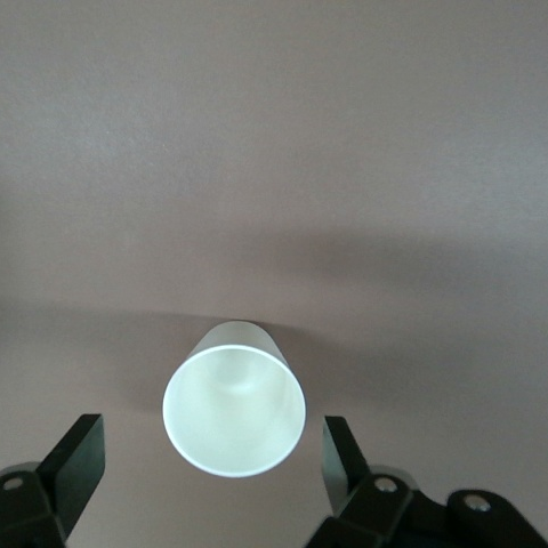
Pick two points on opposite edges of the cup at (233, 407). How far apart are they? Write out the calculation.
True span: about 7.8 cm
Edge pixels: (184, 457), (283, 358)
Span in pixels = sqrt((283 - 184)^2 + (457 - 358)^2) = 140 px
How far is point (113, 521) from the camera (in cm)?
34.5
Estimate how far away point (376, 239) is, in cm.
29.9
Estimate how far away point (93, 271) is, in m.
0.307
